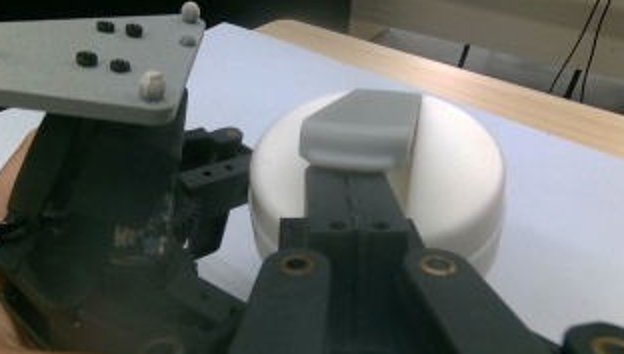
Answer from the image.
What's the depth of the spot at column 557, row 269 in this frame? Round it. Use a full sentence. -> The spot at column 557, row 269 sits 0.24 meters from the camera.
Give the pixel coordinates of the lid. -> column 449, row 177
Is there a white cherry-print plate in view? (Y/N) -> N
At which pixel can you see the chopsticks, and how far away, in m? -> The camera can't see the chopsticks from here.
